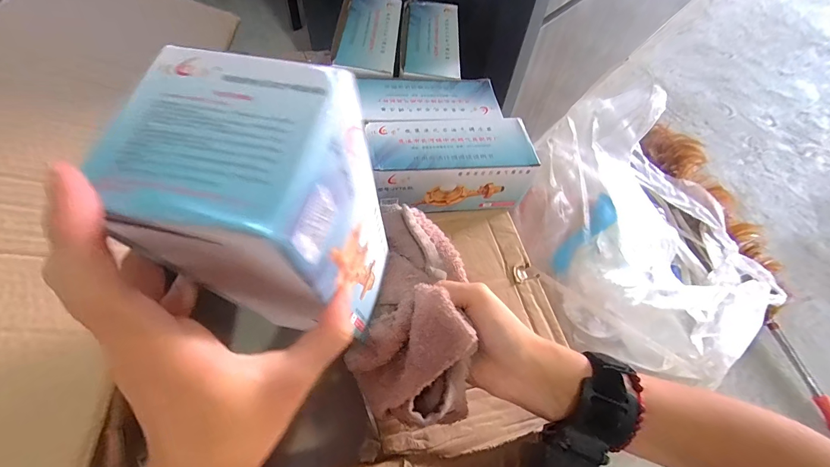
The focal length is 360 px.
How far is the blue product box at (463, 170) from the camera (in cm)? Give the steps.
Edge pixels: (373, 169), (540, 163)
True size ≈ 19.7 cm
Size in pixels = √((540 − 373)² + (169 − 163)²) = 167 px
Depth = focal length × true size ÷ size in pixels = 360 × 19.7 ÷ 167 = 42.5 cm
